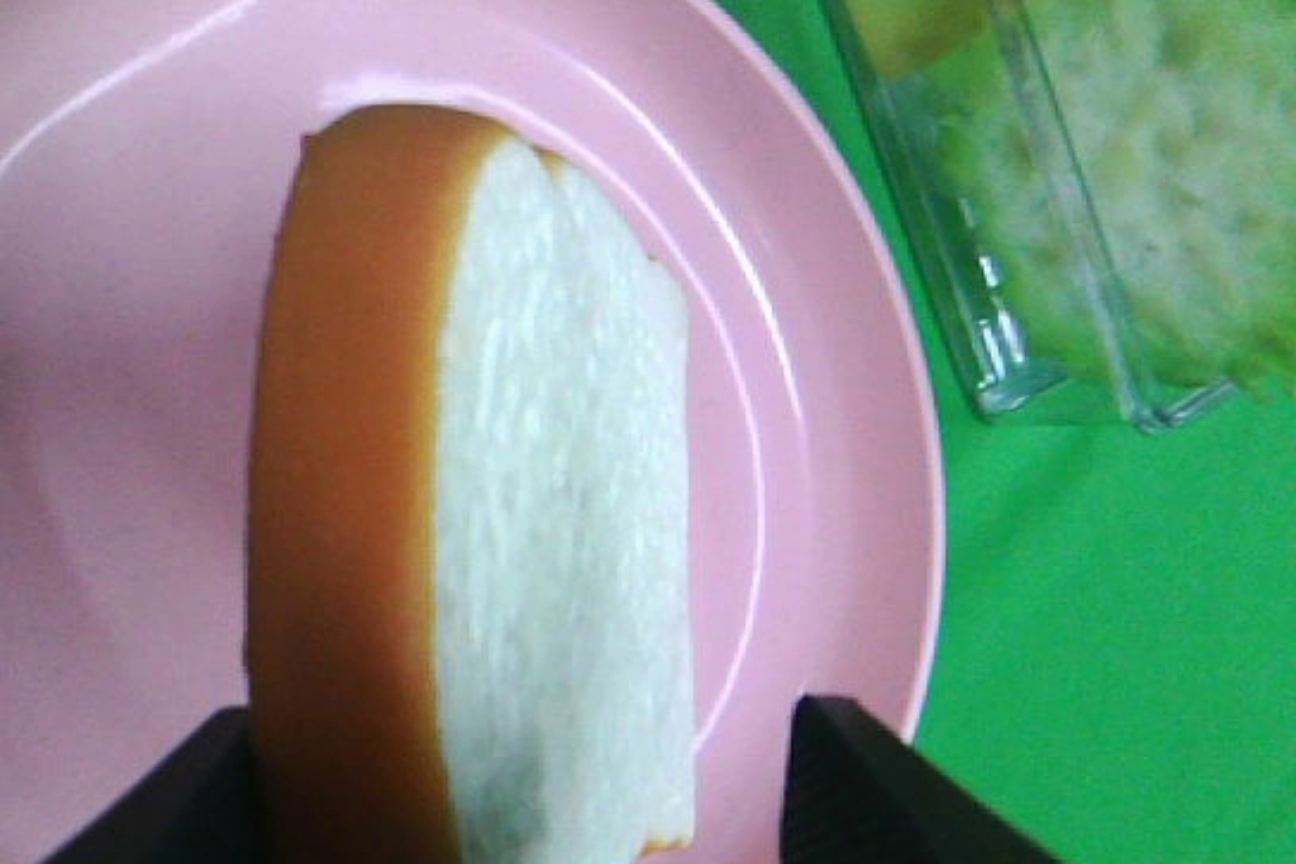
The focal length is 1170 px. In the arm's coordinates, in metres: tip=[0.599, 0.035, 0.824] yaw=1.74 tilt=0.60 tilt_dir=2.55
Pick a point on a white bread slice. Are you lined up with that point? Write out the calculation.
White bread slice: at (472, 646)
Where the gripper would land if lowered vertically: (529, 785)
Error right in the image ~ -0.014 m
Error up in the image ~ 0.016 m
Image right, in the arm's axes = (cos(yaw), sin(yaw)) = (cos(1.74), sin(1.74)) = (-0.168, 0.986)
Image up, in the arm's axes = (-sin(yaw), cos(yaw)) = (-0.986, -0.168)
Move = error right * image right + error up * image up = -0.014 * (-0.168, 0.986) + 0.016 * (-0.986, -0.168) = (-0.013, -0.016) m
Goal = tip + move = (0.599, 0.035) + (-0.013, -0.016) = (0.586, 0.019) m
Length of the move = sqrt((-0.013)**2 + (-0.016)**2) = 0.021 m
Lined up (within 0.02 m)? 0.021 >= 0.02, so no
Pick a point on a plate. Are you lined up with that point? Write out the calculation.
Plate: at (27, 189)
Where the gripper would land if lowered vertically: (529, 785)
Error right in the image ~ -0.044 m
Error up in the image ~ 0.079 m
Image right, in the arm's axes = (cos(yaw), sin(yaw)) = (cos(1.74), sin(1.74)) = (-0.168, 0.986)
Image up, in the arm's axes = (-sin(yaw), cos(yaw)) = (-0.986, -0.168)
Move = error right * image right + error up * image up = -0.044 * (-0.168, 0.986) + 0.079 * (-0.986, -0.168) = (-0.071, -0.057) m
Goal = tip + move = (0.599, 0.035) + (-0.071, -0.057) = (0.528, -0.022) m
Length of the move = sqrt((-0.071)**2 + (-0.057)**2) = 0.091 m
Lined up (within 0.02 m)? 0.091 >= 0.02, so no
